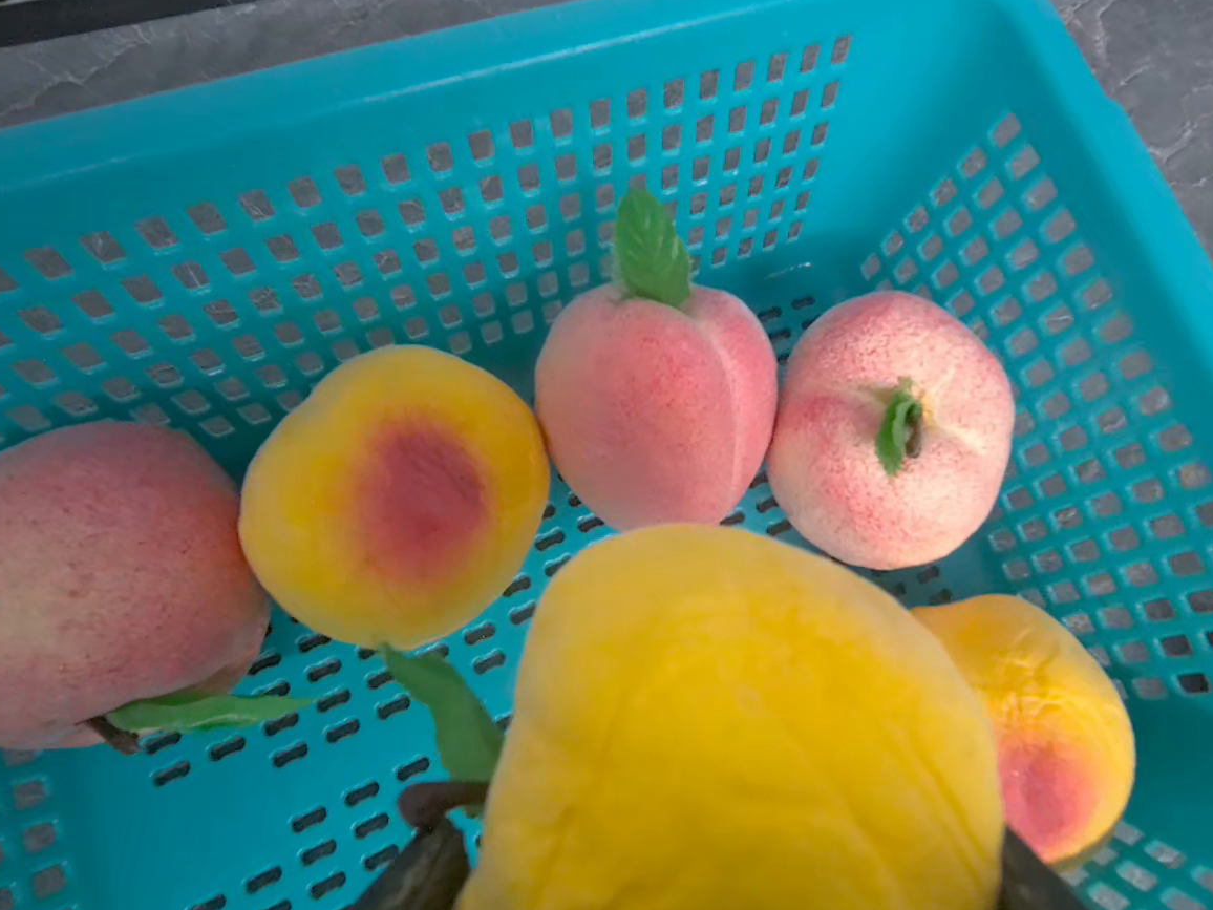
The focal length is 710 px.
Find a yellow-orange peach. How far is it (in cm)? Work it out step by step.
Location: (395, 482)
Edges: (301, 404), (496, 595)
Apparent size = √((496 − 301)² + (595 − 404)²) = 273 px
Real size ≈ 6.4 cm
Depth = focal length × real size ÷ apparent size = 710 × 6.4 ÷ 273 = 16.6 cm
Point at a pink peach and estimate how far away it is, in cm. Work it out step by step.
Location: (885, 351)
Edges: (779, 407), (1007, 456)
Apparent size = √((1007 − 779)² + (456 − 407)²) = 233 px
Real size ≈ 6.8 cm
Depth = focal length × real size ÷ apparent size = 710 × 6.8 ÷ 233 = 20.7 cm
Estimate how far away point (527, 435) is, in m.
0.191
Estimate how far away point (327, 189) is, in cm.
16.7
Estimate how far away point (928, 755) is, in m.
0.078
